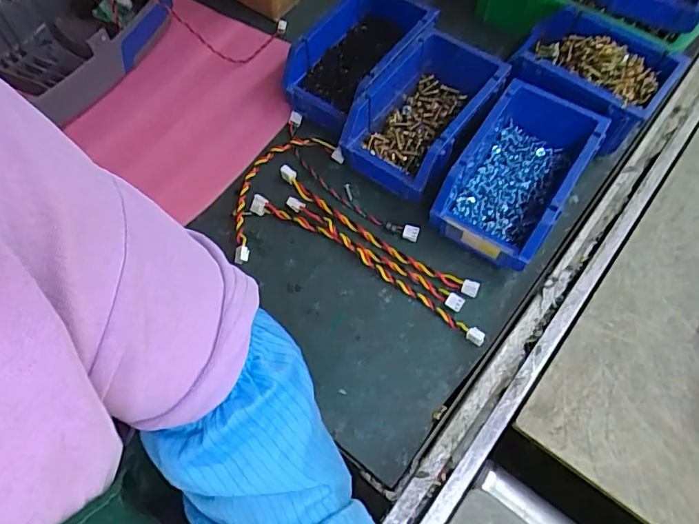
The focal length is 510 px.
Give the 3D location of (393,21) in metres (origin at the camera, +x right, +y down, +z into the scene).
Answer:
(0.051, -0.277, 0.588)

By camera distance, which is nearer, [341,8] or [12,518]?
[12,518]

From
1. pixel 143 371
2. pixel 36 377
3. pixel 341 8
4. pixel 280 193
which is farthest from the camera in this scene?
pixel 341 8

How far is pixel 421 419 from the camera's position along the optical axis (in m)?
0.435

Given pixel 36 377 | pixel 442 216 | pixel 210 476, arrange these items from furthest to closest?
pixel 442 216
pixel 210 476
pixel 36 377

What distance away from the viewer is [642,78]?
1.697 ft

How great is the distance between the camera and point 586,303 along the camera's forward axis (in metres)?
0.501

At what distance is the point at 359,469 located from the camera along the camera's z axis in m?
0.414

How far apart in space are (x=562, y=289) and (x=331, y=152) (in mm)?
281

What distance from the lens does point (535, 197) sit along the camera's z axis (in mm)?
520

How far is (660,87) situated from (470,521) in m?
0.450

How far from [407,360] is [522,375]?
109 mm

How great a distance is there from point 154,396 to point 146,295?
47 millimetres

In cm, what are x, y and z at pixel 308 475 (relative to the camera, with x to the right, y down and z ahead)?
(-2.2, 11.6, 27.7)

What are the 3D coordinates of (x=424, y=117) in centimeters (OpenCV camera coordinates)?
(8.6, -16.5, 58.4)

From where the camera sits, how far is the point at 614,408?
45.5cm

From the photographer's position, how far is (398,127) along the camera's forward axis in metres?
0.579

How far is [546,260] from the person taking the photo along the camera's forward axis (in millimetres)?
507

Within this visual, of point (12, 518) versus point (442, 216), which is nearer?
point (12, 518)

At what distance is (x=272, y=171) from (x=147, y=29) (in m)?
0.216

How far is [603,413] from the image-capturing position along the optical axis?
1.488 feet

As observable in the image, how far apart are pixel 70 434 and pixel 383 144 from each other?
1.424 ft
